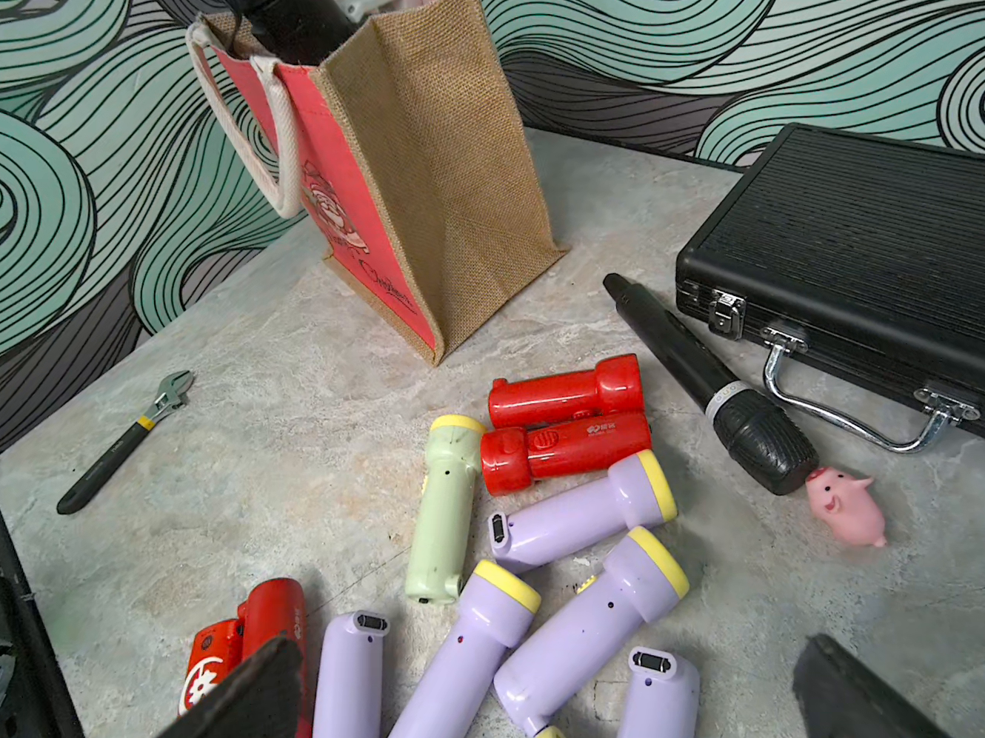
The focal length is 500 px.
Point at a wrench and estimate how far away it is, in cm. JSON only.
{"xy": [175, 384], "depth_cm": 52.7}
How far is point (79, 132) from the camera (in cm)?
51.9
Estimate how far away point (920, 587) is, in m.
0.29
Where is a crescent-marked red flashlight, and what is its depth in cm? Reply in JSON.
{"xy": [580, 446], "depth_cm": 36.0}
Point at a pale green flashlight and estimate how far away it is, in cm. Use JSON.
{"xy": [452, 449], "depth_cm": 37.0}
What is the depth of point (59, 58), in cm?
49.0
